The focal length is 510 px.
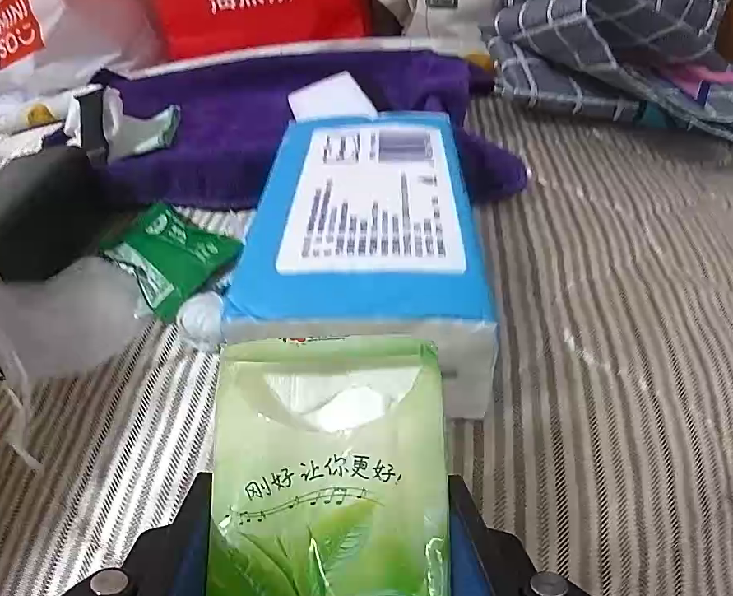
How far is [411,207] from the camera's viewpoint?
0.639 feet

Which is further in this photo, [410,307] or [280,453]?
[410,307]

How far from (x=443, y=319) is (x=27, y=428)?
0.661 feet

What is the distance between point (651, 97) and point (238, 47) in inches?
16.78

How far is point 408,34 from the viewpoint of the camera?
20.11 inches

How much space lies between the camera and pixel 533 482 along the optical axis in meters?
0.17

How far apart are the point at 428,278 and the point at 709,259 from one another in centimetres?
21.7

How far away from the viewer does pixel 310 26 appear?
49.2 centimetres

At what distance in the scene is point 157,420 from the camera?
0.663ft

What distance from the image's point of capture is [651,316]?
22.9 cm

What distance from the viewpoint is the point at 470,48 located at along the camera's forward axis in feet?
1.41

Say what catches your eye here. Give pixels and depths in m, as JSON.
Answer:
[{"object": "blue tissue box", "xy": [369, 226], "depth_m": 0.186}, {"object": "green tissue pack", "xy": [328, 506], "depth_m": 0.095}]

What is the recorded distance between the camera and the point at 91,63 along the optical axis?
487mm

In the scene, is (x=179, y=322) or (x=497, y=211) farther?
(x=497, y=211)

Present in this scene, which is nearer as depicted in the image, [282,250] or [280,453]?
[280,453]

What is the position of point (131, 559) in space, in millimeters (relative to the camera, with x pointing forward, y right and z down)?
(72, -41, 45)

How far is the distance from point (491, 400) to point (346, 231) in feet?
0.29

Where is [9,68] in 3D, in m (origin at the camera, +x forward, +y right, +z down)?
(0.461, -0.424, -0.298)
